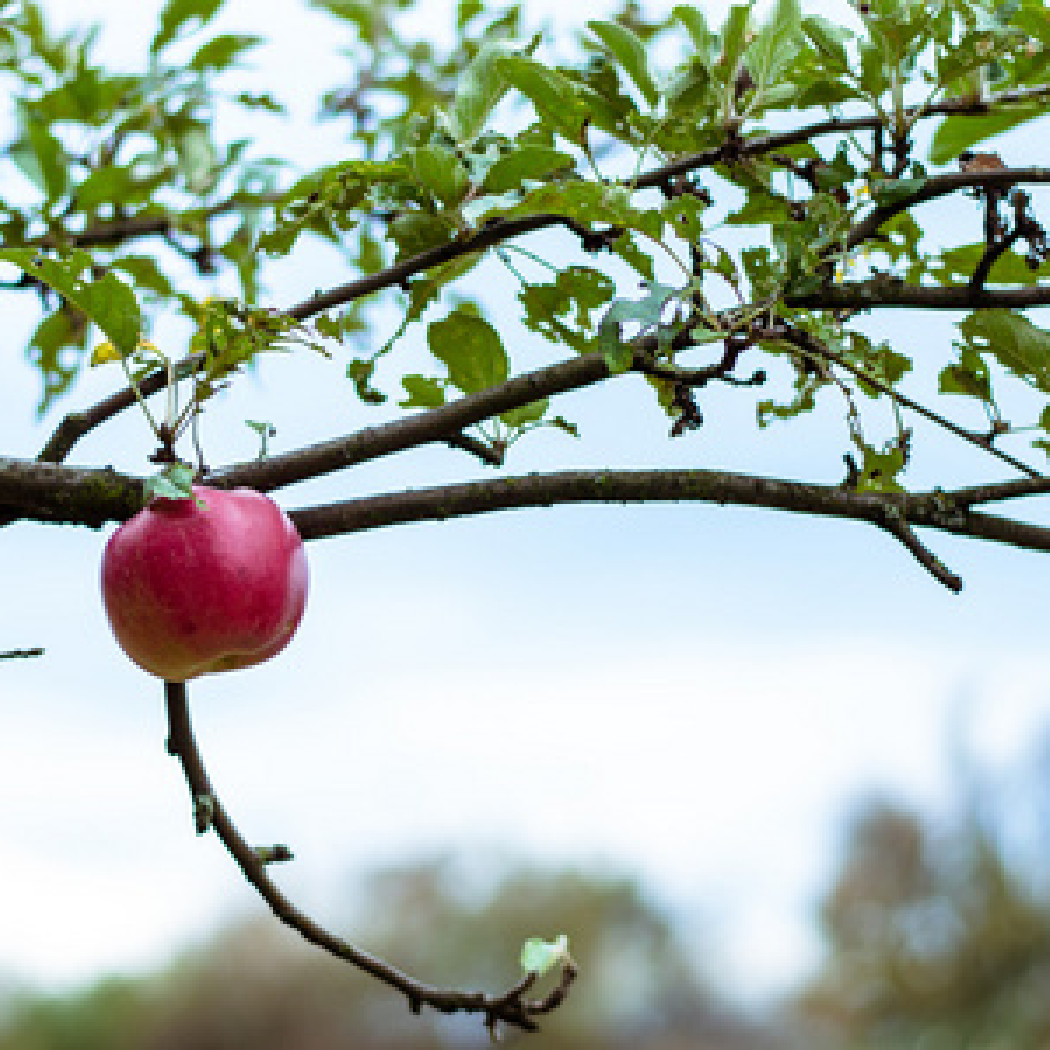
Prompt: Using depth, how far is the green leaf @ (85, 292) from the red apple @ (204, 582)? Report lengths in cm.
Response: 11.2 cm

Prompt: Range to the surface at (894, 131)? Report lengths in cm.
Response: 94.3 cm

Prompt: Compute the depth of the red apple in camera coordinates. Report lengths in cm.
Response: 91.8 cm

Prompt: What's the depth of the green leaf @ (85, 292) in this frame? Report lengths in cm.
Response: 90.1 cm

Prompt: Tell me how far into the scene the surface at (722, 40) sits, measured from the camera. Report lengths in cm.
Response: 94.2 cm

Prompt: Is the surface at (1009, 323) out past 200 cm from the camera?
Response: no

